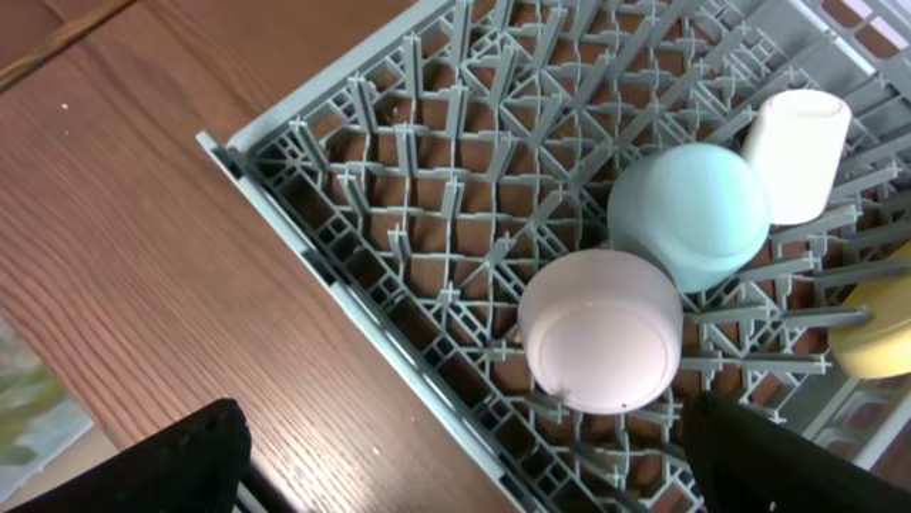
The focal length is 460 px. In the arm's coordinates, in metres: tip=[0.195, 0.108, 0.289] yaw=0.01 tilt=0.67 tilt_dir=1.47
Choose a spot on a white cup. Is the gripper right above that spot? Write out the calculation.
White cup: pixel (794, 140)
Spot straight below the gripper: (429, 377)
Offset right in the picture ≈ 0.267 m
Offset up in the picture ≈ 0.172 m
Picture right, in the arm's axes = (cos(yaw), sin(yaw)) = (cos(0.01), sin(0.01)) = (1.000, 0.010)
Picture up, in the arm's axes = (-sin(yaw), cos(yaw)) = (-0.010, 1.000)
Move = offset right * picture right + offset up * picture up = 0.267 * (1.000, 0.010) + 0.172 * (-0.010, 1.000) = (0.265, 0.175) m
Goal = tip + move = (0.195, 0.108) + (0.265, 0.175) = (0.460, 0.283) m
Distance to move = sqrt(0.265^2 + 0.175^2) = 0.318 m
Lined up (within 0.02 m)? 0.318 >= 0.02, so no
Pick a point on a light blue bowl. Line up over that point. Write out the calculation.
Light blue bowl: pixel (688, 205)
Spot straight below the gripper: (429, 377)
Offset right in the picture ≈ 0.182 m
Offset up in the picture ≈ 0.121 m
Picture right, in the arm's axes = (cos(yaw), sin(yaw)) = (cos(0.01), sin(0.01)) = (1.000, 0.010)
Picture up, in the arm's axes = (-sin(yaw), cos(yaw)) = (-0.010, 1.000)
Move = offset right * picture right + offset up * picture up = 0.182 * (1.000, 0.010) + 0.121 * (-0.010, 1.000) = (0.181, 0.123) m
Goal = tip + move = (0.195, 0.108) + (0.181, 0.123) = (0.376, 0.231) m
Distance to move = sqrt(0.181^2 + 0.123^2) = 0.219 m
Lined up to begin with (within 0.02 m)? 0.219 >= 0.02, so no
